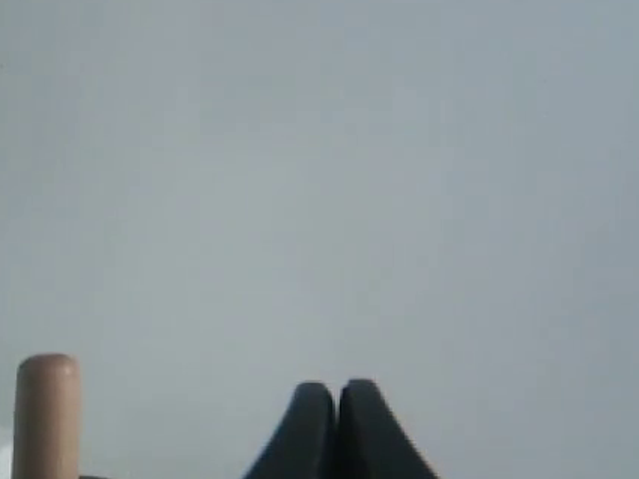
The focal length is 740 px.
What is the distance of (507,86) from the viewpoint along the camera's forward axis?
0.657 m

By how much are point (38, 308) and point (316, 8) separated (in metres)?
0.371

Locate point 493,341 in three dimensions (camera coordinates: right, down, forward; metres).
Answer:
(0.157, 0.092, 0.662)

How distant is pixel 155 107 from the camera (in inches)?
26.68

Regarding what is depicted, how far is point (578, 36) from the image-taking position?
25.67 inches

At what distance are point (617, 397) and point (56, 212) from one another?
1.743 feet

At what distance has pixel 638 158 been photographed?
651 mm

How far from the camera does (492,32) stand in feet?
2.156

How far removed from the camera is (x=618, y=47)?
0.650 meters

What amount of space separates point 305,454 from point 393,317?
0.582 m

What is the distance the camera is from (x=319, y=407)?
10.4 centimetres

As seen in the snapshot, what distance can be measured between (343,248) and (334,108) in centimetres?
12.7

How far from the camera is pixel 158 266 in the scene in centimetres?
68.0

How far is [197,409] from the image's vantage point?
0.679 m

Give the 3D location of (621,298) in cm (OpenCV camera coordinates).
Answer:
(26.9, 5.2, 65.5)

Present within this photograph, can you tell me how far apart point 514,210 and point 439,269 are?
85 mm

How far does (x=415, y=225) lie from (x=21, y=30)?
0.398 m

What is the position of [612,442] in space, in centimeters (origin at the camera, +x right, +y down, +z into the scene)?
(26.1, 18.1, 65.7)
